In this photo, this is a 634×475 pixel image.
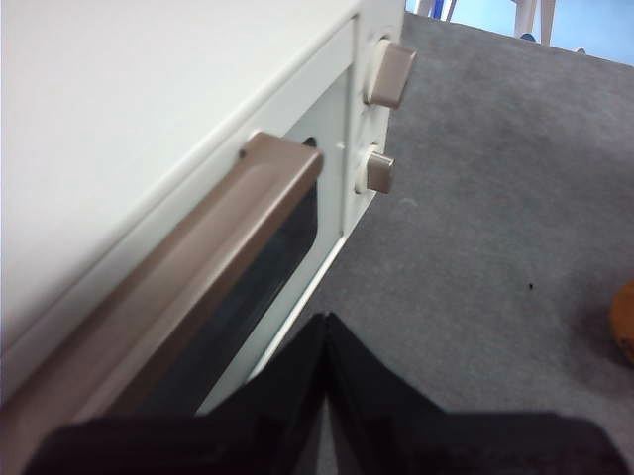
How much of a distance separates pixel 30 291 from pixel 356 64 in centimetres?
17.7

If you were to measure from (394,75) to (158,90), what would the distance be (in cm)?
14.1

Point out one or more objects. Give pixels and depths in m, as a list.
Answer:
- handle [179,287]: 0.125 m

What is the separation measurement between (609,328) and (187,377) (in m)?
0.294

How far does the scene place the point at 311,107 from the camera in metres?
0.205

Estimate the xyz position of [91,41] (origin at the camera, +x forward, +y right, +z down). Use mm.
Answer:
(181, -93, -79)

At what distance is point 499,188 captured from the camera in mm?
412

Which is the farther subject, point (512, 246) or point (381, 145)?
point (512, 246)

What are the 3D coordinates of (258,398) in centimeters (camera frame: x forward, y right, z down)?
(8.4, -1.2, 3.0)

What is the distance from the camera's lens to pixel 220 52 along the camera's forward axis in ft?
0.574

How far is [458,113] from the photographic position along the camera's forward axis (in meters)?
0.484

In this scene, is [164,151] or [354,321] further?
[354,321]

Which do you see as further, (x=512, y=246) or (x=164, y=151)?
(x=512, y=246)

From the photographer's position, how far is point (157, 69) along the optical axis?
16.8cm

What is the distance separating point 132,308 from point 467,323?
26.2 centimetres

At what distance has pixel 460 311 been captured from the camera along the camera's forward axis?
33.4 centimetres

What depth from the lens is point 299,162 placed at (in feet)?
0.516

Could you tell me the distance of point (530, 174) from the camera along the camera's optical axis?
423 mm
